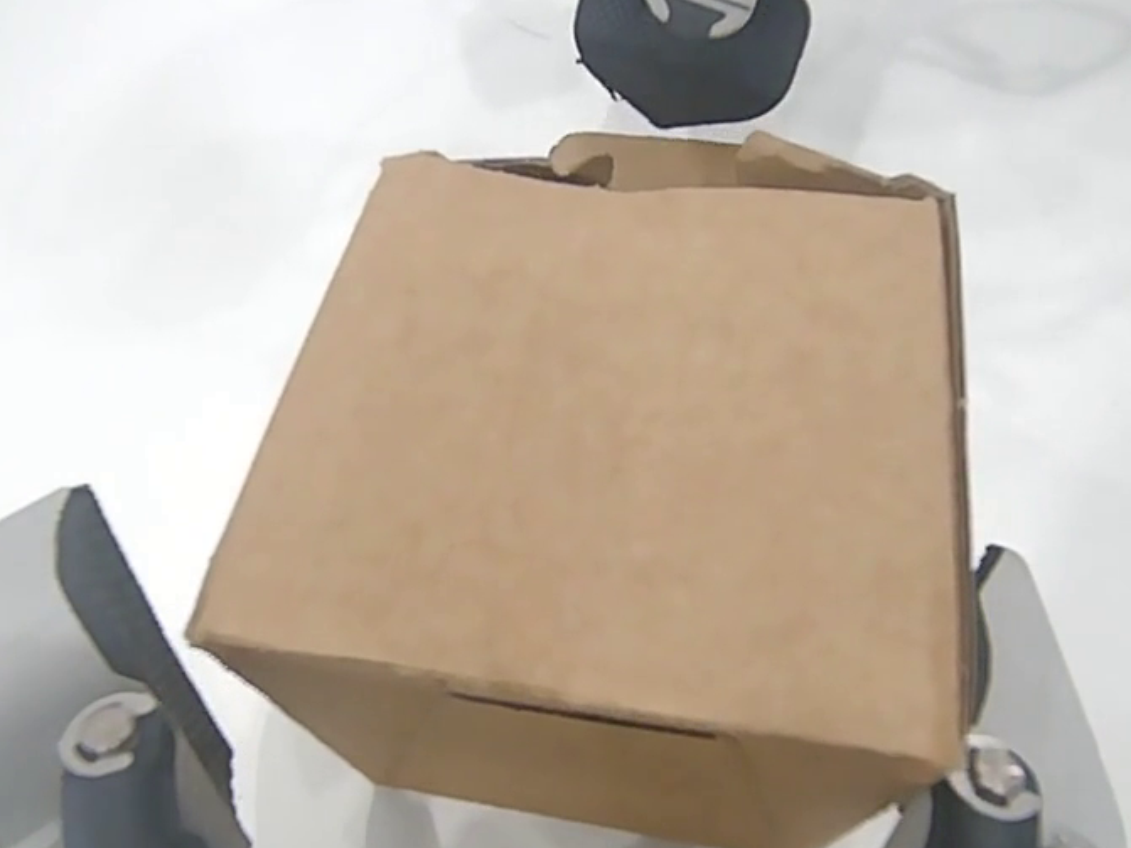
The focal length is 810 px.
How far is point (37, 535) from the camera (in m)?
0.092
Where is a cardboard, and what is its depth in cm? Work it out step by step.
Location: (602, 508)
Endpoints: (280, 403), (969, 536)
Apparent size = √((969 - 280)² + (536 - 403)²) = 702 px
True size ≈ 8.0 cm
Depth = focal length × true size / apparent size = 810 × 8.0 / 702 = 9.2 cm
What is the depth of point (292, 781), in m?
0.156
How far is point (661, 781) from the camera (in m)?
0.103
